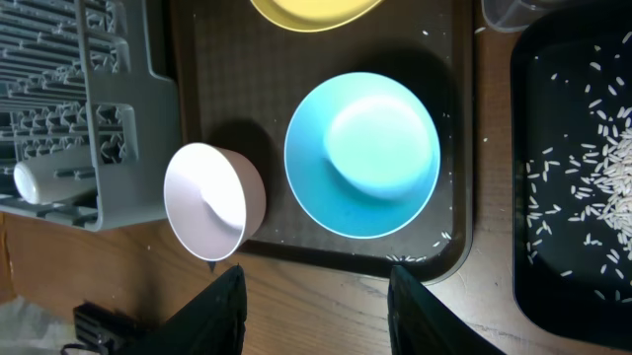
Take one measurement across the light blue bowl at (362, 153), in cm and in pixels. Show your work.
Actual span: about 12.3 cm
Edges: (362, 72), (362, 239)
Span in pixels = 239 - 72 = 167 px
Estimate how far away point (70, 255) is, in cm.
59.9
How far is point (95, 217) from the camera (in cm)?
36.7
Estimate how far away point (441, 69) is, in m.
0.236
